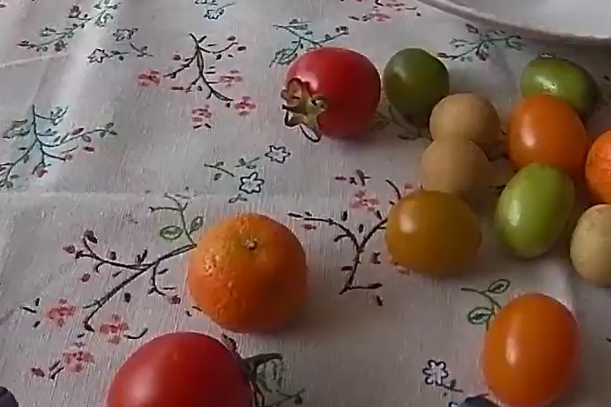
<question>In image terms, which way, left or right, should the gripper shift to go from the red tomato near column 178, row 394 over to the orange tomato near column 530, row 351?</question>
<answer>right</answer>
<question>Does moving the orange tomato near column 530, row 351 to the image centre require increasing its x-coordinate?</question>
<answer>no</answer>
<question>Turn the image a quarter turn counterclockwise. Which of the mandarin near column 247, row 272 or the orange tomato near column 530, row 351 would then be further right?</question>
<answer>the orange tomato</answer>
<question>Trimming the image upward from its lower edge, which of the mandarin near column 247, row 272 or the red tomato near column 178, row 394 is the last to be trimmed off?</question>
<answer>the mandarin</answer>
